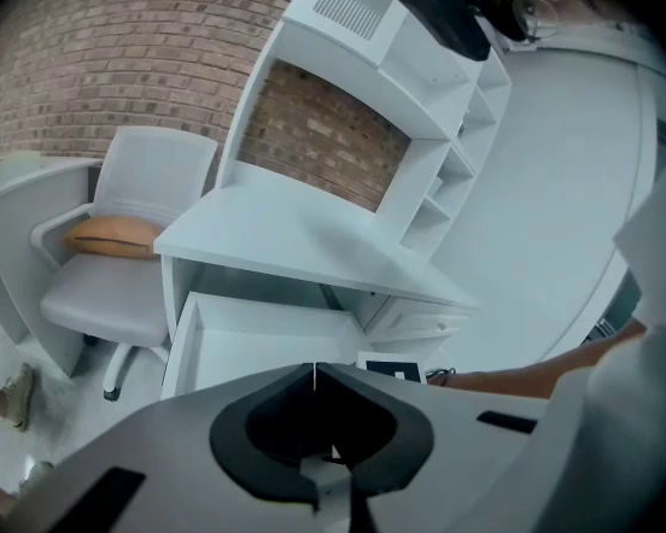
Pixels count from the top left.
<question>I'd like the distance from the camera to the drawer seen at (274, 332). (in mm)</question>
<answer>approximately 353 millimetres</answer>
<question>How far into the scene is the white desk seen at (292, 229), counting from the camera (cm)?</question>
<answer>approximately 36.5 centimetres</answer>
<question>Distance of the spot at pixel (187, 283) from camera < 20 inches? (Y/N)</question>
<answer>Y</answer>
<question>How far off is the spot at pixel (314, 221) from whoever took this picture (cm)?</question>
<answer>approximately 51.1 centimetres</answer>
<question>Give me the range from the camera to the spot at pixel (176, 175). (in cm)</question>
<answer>approximately 49.6 centimetres</answer>
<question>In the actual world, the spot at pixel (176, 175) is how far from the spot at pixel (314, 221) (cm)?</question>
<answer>approximately 55.6 centimetres</answer>
